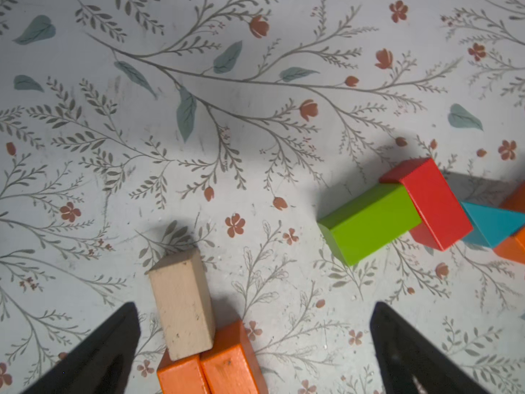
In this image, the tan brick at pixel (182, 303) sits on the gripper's left.
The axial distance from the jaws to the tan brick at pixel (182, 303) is 47 millimetres.
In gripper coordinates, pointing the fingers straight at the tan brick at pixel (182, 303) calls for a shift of 47 millimetres to the left and 56 millimetres down.
